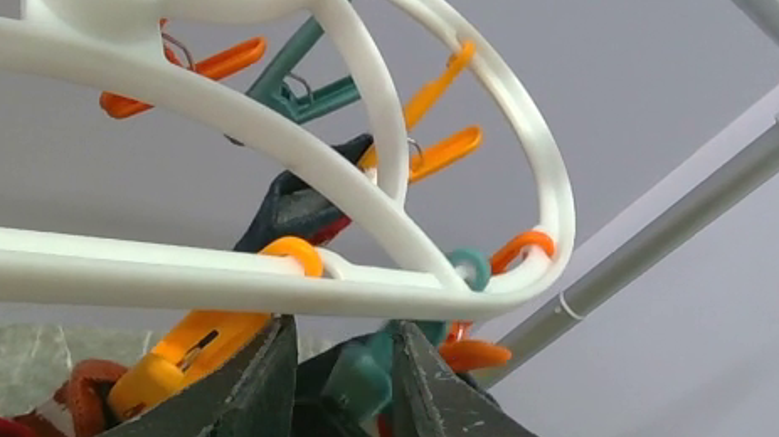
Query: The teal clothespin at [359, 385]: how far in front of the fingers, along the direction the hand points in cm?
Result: 0.5 centimetres
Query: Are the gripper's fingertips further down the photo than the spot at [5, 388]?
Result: no
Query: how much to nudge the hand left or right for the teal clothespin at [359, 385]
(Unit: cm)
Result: 0.3 centimetres to the right
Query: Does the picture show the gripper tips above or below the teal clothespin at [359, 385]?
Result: above
